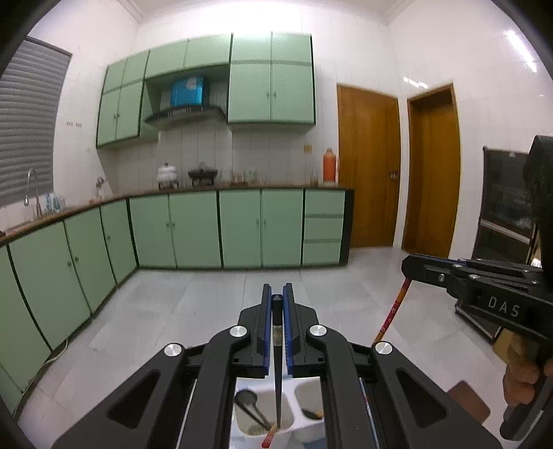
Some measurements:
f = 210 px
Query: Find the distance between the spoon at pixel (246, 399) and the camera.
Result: 20.8 cm
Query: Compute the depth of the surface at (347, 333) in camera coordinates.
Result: 112.8 cm
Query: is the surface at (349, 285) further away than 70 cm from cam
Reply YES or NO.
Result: YES
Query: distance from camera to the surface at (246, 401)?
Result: 20.6 cm
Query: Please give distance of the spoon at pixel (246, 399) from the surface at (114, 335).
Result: 130.5 cm
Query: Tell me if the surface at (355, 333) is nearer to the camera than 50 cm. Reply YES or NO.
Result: NO
